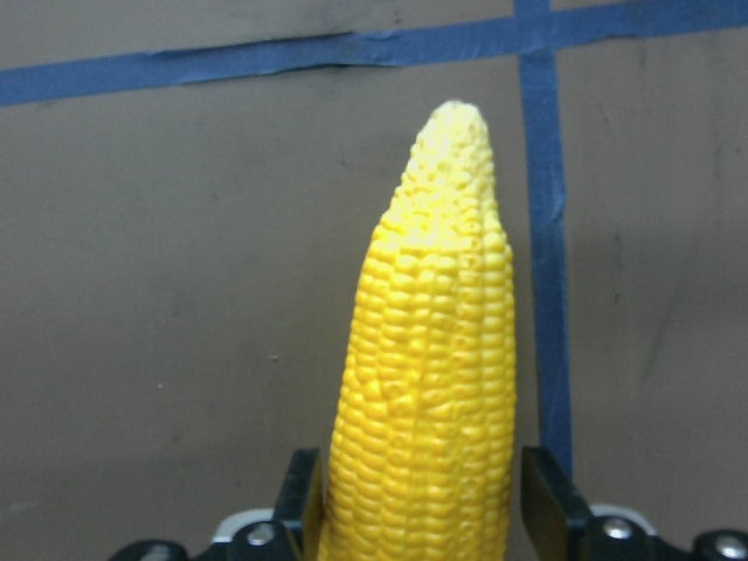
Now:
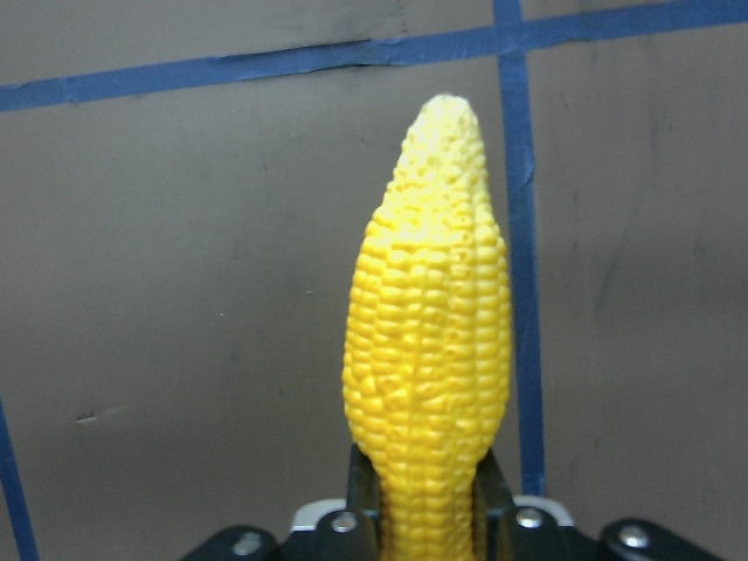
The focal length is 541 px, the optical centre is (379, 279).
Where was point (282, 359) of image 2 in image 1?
[239, 442]
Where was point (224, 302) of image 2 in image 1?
[164, 369]
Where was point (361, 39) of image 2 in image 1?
[341, 31]
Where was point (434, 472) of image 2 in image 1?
moved
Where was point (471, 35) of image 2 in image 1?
[485, 28]
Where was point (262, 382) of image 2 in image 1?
[213, 471]
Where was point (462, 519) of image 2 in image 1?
moved
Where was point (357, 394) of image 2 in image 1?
moved
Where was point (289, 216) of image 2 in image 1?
[247, 260]
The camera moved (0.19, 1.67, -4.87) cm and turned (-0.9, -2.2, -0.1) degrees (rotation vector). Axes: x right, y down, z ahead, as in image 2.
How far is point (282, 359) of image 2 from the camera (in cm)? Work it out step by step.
Same point in image 1: (239, 442)
Lens distortion: small
With the camera's turn undone = (239, 442) rotated by (0.9, 2.2, 0.1) degrees = (261, 431)
Shift in y = 431 - 359 = 72 px
Pixels from centre = 431 - 279 = 152 px
Depth = (focal length · move down - pixels from centre · move ahead) / shift = (541 · 1.67 - 152 · (-4.87)) / 72 = (903.47 - (-740.24)) / 72 = 1643.71 / 72 = 22.8 cm
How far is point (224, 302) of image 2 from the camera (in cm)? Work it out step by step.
Same point in image 1: (164, 369)
Lens distortion: small
With the camera's turn undone = (164, 369) rotated by (0.9, 2.2, 0.1) degrees = (188, 359)
Shift in y = 359 - 302 = 57 px
Pixels from centre = 359 - 279 = 80 px
Depth = (focal length · move down - pixels from centre · move ahead) / shift = (541 · 1.67 - 80 · (-4.87)) / 57 = (903.47 - (-389.6)) / 57 = 1293.07 / 57 = 22.7 cm
